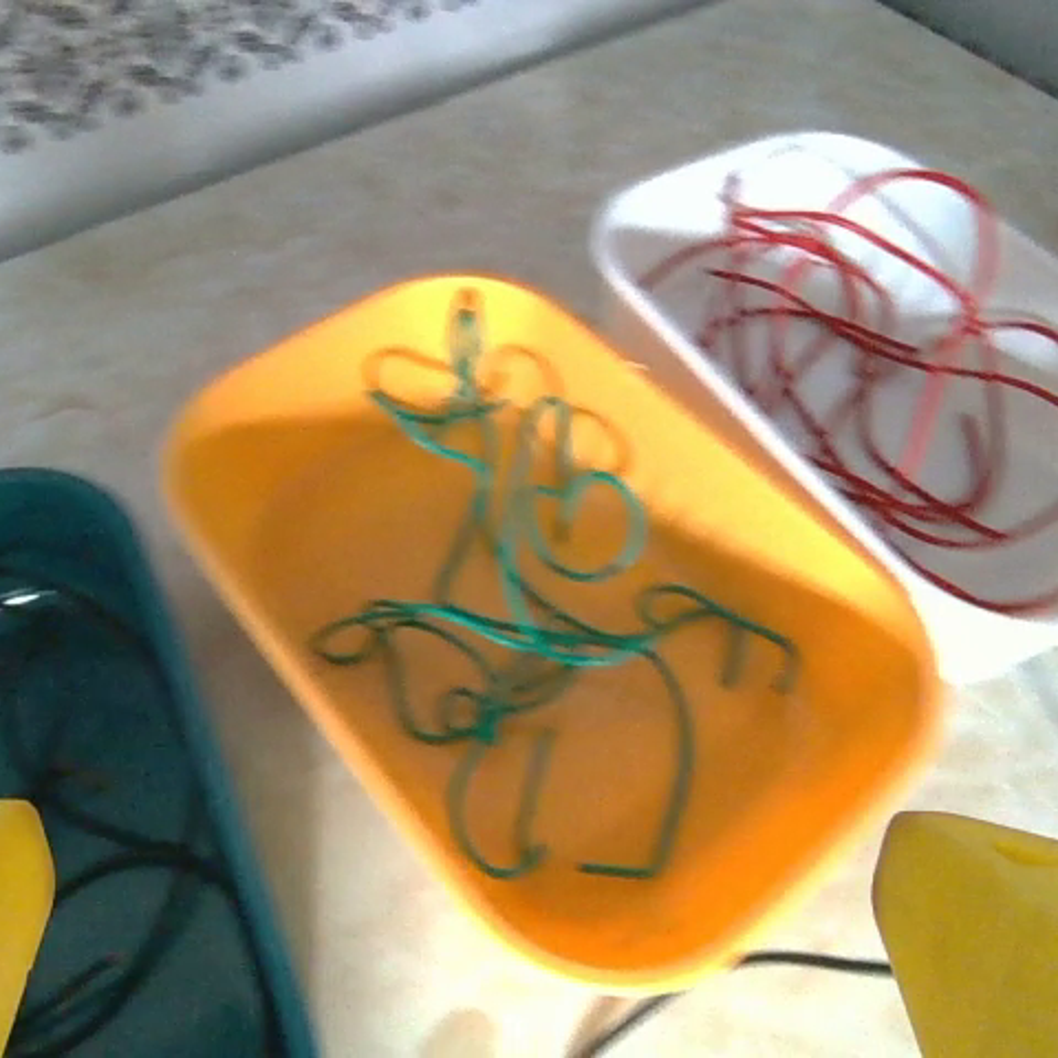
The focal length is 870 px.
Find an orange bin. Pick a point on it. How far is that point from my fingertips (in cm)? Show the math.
Where the fingertips would meet: at (460, 852), depth ≈ 9.4 cm
Orange bin: at (314, 512), depth ≈ 35.1 cm
Forward = object depth − fingertip depth = 35.1 − 9.4 = 25.7 cm
Right of the fingertips ≈ -5.7 cm
Down from the fingertips ≈ -4.4 cm
Distance = √(forward² + right² + down²) = √(25.7² + (-5.7)² + (-4.4)²) = 26.7 cm
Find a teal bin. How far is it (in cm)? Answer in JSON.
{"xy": [23, 673], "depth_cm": 31.2}
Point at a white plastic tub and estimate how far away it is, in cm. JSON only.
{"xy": [799, 170], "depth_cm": 39.9}
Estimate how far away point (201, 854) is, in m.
0.279
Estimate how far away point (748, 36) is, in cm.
56.6
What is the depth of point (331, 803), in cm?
29.2
